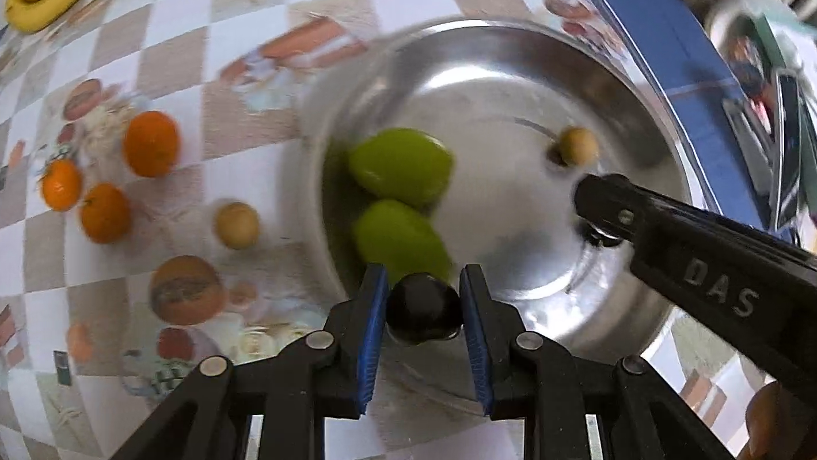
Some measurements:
Prompt: What's the actual width across the green mango at (405, 165)? No need to be exact. Tell me briefly.
Response: The width across the green mango at (405, 165) works out to 0.05 metres.

Prompt: Tell me how far into the scene the steel bowl sits, measured from the camera. No need to be exact. Tell me briefly.
Response: Along the camera's viewing axis, the steel bowl is 0.23 metres out.

